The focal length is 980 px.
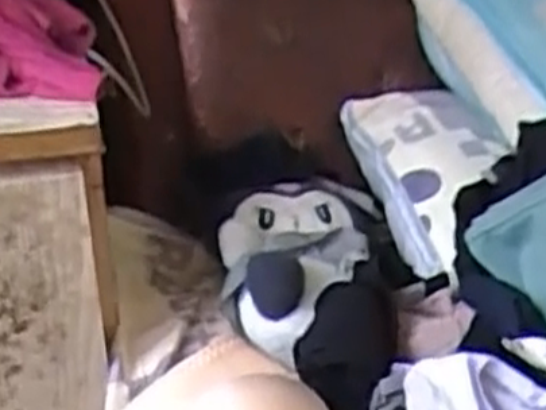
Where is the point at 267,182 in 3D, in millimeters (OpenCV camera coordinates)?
(-4, -20, 882)

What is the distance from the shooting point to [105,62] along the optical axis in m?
0.794

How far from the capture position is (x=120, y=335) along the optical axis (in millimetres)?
785

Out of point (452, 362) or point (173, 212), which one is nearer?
point (452, 362)

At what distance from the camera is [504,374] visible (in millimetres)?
632

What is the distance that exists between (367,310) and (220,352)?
11.6 cm

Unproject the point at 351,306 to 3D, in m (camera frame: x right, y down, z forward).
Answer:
(0.059, 0.077, 0.737)

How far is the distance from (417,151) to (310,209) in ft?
0.399

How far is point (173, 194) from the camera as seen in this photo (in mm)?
900

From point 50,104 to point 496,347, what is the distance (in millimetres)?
351

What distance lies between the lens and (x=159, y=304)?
0.830 m

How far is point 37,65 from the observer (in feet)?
2.375

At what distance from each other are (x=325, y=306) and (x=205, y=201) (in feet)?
0.684

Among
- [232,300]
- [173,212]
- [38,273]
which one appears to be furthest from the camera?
[173,212]

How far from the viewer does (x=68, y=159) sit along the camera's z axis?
69.1cm

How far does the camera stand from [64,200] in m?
0.687

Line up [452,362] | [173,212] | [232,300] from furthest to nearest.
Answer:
[173,212] > [232,300] > [452,362]

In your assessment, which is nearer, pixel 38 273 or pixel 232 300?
pixel 38 273

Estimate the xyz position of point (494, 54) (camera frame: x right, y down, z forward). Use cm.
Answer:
(20.4, -13.9, 88.8)

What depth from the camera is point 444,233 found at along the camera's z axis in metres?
0.810

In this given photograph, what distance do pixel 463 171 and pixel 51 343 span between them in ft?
1.210

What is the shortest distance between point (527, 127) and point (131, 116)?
1.107ft

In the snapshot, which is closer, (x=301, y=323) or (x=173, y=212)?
(x=301, y=323)
